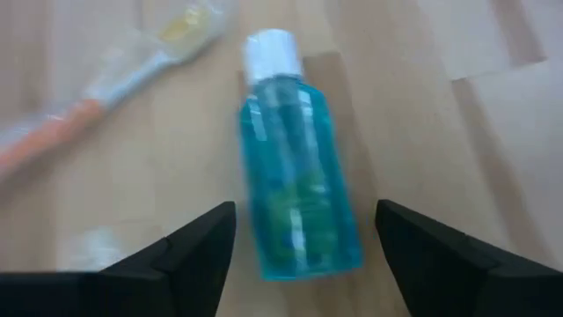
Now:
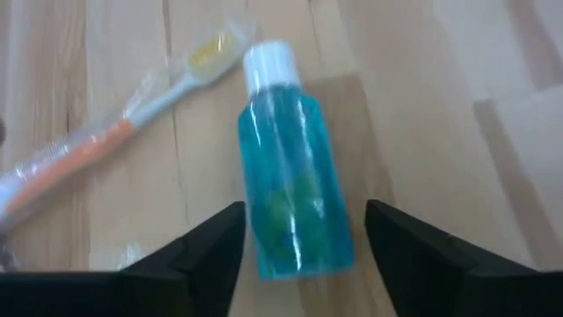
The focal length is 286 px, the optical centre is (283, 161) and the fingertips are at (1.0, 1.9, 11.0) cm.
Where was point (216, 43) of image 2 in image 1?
[190, 16]
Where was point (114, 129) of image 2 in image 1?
[80, 109]
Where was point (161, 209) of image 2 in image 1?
[134, 196]
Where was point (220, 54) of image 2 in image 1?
[194, 29]
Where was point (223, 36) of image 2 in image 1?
[197, 9]
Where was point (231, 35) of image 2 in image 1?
[207, 9]
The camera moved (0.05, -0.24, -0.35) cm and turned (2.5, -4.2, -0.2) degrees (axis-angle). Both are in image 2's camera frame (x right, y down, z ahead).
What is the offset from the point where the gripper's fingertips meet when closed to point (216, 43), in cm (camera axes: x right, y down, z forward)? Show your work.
Same point in image 1: (190, 16)
Lens distortion: small
Without the rotation = (190, 16) rotated by (-2.5, 4.2, 0.2) degrees = (215, 34)
Disparity in y = 34 - 43 = -9 px, too small to triangulate
Estimated depth ≈ 12.9 cm
Right of the camera = (x - centre x) * depth / focal length = (216 - 283) * 12.9 / 286 = -3.0 cm
Down from the camera = (y - centre y) * depth / focal length = (43 - 161) * 12.9 / 286 = -5.3 cm
Offset = (right, down, depth) - fingertips = (-3.0, -5.3, 12.9) - (1.0, 1.9, 11.0) = (-4.0, -7.2, 1.9) cm
Between the fingers? no
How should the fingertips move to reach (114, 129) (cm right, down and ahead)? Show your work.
Same point in image 1: (80, 109)
Lens distortion: small
Without the rotation = (80, 109) rotated by (-2.5, 4.2, 0.2) degrees = (111, 123)
Disparity in y = 123 - 129 = -6 px, too small to triangulate
Estimated depth ≈ 12.8 cm
Right of the camera = (x - centre x) * depth / focal length = (114 - 283) * 12.8 / 286 = -7.6 cm
Down from the camera = (y - centre y) * depth / focal length = (129 - 161) * 12.8 / 286 = -1.4 cm
Offset = (right, down, depth) - fingertips = (-7.6, -1.4, 12.8) - (1.0, 1.9, 11.0) = (-8.6, -3.3, 1.8) cm
Between the fingers? no
